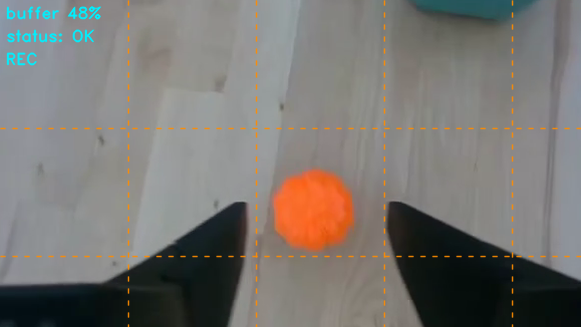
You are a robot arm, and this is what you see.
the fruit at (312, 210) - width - 0.048 metres
